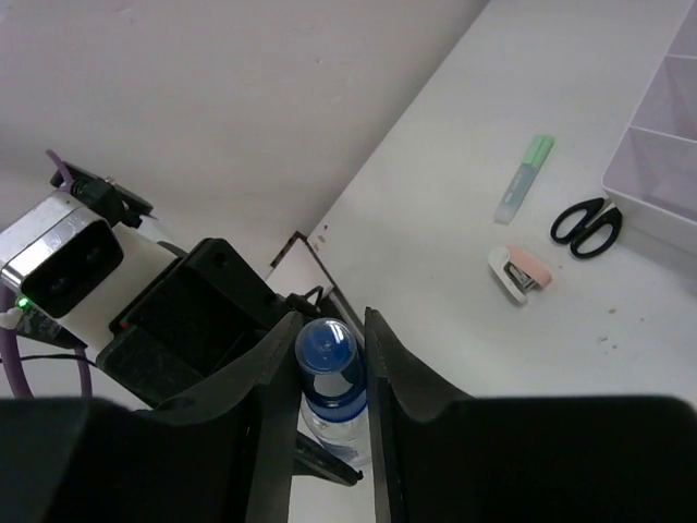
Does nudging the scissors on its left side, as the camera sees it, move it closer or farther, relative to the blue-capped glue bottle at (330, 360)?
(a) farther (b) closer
(a) farther
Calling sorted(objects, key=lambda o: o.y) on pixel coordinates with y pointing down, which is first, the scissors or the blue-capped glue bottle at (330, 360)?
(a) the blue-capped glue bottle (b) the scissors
(b) the scissors
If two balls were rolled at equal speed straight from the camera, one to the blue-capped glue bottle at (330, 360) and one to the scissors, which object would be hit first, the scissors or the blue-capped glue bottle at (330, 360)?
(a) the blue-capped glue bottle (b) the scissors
(a) the blue-capped glue bottle
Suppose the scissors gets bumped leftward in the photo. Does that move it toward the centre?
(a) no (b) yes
(b) yes
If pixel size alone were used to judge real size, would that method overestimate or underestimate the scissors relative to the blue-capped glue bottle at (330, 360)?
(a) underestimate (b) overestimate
(a) underestimate
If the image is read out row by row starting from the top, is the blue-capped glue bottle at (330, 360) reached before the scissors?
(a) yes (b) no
(b) no
